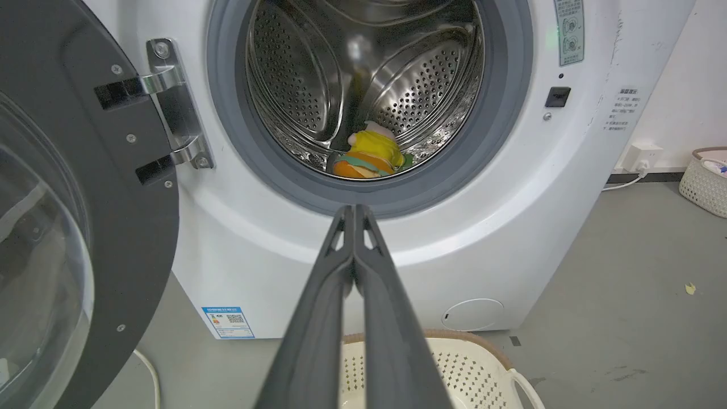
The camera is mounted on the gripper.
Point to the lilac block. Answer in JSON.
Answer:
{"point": null}
